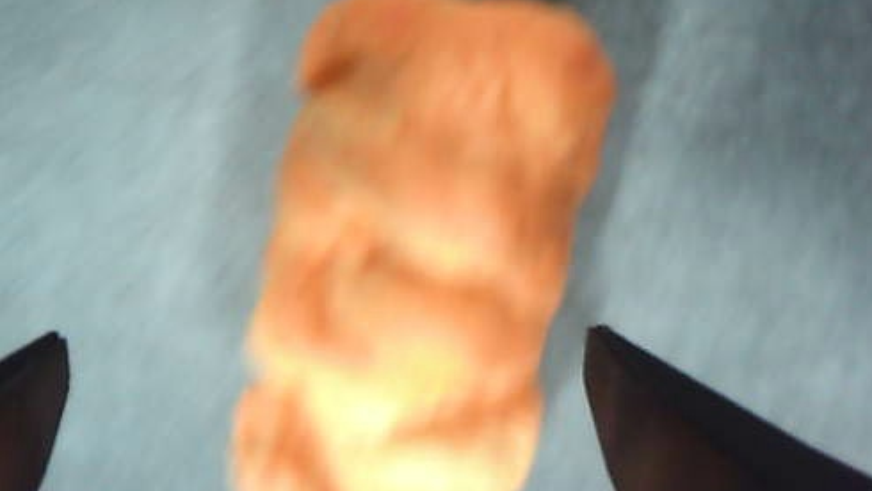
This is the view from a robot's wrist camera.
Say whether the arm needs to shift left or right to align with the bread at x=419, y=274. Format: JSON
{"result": "right"}
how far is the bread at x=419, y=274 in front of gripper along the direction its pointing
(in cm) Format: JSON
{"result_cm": 0.9}
